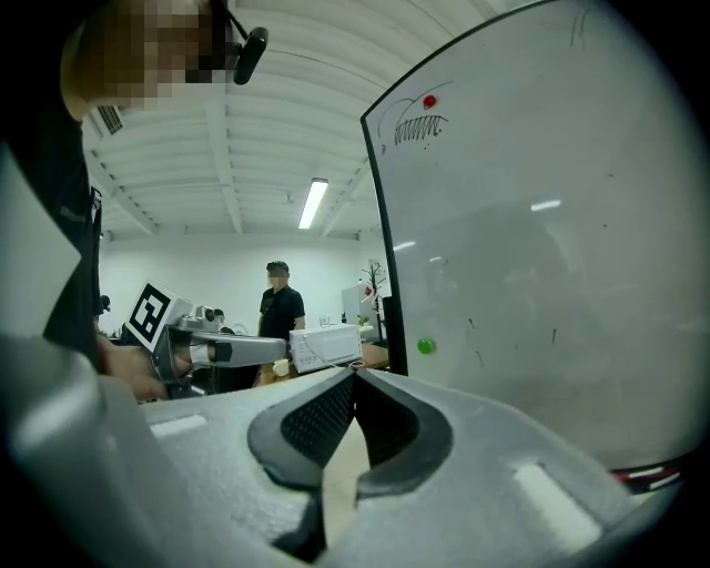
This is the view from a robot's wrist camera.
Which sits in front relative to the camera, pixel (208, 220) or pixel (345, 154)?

Pixel (345, 154)

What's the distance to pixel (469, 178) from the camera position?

Roughly 0.2 metres

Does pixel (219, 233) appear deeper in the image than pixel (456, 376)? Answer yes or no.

Yes

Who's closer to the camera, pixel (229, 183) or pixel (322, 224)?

Pixel (229, 183)

